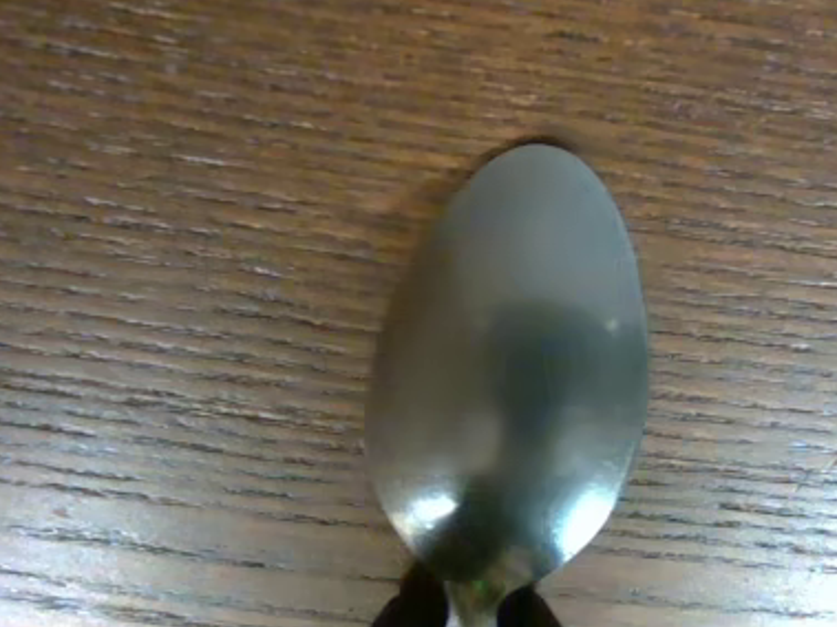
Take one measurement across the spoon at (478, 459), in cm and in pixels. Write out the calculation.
Actual size ~ 3.1 cm
Edges: (369, 459), (632, 459)
Apparent size = 632 - 369 = 263 px
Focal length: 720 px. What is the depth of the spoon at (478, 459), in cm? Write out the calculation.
Depth = focal length * actual size / apparent size = 720 * 3.1 / 263 = 8.5 cm
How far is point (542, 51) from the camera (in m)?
0.070
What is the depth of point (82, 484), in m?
0.089
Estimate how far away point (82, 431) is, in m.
0.086
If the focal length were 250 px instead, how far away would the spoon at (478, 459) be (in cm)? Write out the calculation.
Depth = focal length * actual size / apparent size = 250 * 3.1 / 263 = 2.9 cm
